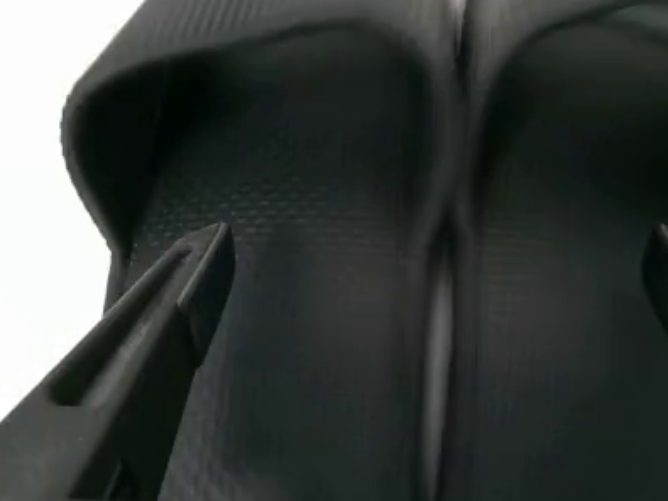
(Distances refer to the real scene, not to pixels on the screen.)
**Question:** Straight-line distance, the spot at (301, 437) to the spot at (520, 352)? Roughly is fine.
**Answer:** Approx. 5 centimeters

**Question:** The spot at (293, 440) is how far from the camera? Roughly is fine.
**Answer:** Approx. 13 centimeters

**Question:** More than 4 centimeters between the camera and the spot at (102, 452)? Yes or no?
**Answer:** Yes

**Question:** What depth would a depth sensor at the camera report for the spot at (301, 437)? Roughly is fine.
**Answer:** Approx. 13 centimeters

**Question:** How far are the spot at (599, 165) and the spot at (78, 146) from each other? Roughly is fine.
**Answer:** Approx. 13 centimeters

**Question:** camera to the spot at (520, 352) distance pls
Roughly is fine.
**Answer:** Approx. 13 centimeters

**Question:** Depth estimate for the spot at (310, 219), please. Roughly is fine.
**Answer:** Approx. 14 centimeters

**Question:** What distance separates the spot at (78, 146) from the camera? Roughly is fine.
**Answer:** Approx. 14 centimeters

